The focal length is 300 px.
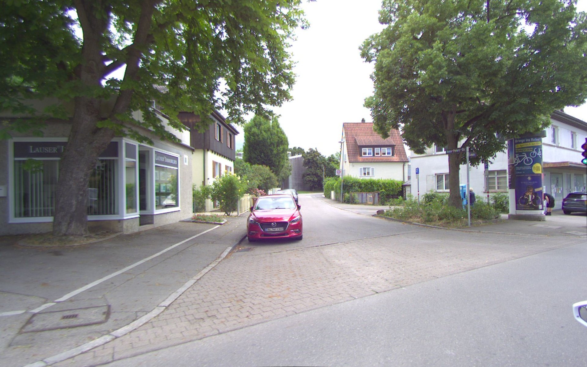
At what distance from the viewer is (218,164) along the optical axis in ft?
81.6

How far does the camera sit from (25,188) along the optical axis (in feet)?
37.1

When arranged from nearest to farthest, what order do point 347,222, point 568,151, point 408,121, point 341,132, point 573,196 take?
1. point 347,222
2. point 408,121
3. point 573,196
4. point 568,151
5. point 341,132

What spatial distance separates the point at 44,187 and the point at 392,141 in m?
40.0

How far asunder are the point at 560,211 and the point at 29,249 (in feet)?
81.8

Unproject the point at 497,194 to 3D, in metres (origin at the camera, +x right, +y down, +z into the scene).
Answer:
(12.91, 0.56, 19.21)

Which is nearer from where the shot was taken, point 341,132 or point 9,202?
point 9,202

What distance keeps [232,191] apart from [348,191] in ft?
49.7

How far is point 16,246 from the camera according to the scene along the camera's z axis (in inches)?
278

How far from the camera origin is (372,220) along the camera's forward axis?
1378 cm

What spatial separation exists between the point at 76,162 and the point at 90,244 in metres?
2.08

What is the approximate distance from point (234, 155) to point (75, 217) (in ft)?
83.8

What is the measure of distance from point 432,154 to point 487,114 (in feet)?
50.1

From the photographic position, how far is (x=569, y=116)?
22414 mm

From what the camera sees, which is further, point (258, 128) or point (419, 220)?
point (258, 128)

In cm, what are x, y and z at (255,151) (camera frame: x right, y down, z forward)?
(-531, -430, 3986)

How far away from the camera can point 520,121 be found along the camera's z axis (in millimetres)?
11630

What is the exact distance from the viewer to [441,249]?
25.5 ft

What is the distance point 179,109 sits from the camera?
9226mm

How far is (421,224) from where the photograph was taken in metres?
12.2

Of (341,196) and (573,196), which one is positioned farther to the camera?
(341,196)

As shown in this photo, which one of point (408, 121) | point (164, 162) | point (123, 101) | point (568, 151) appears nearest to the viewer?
point (123, 101)

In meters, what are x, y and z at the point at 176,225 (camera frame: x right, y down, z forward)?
(-4.55, 1.47, 11.53)
